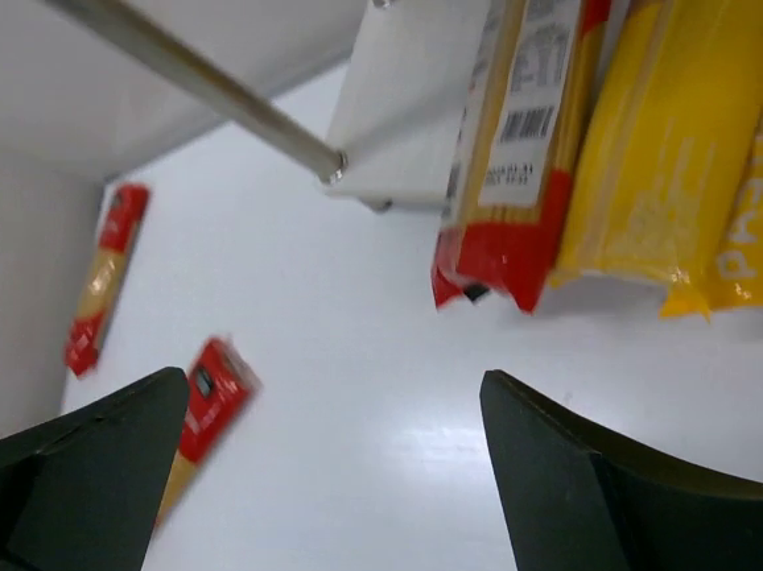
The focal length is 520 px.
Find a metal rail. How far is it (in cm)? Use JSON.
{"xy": [122, 25], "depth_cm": 28.0}
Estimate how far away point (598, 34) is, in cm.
28.7
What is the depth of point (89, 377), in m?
0.751
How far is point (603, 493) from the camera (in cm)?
7.7
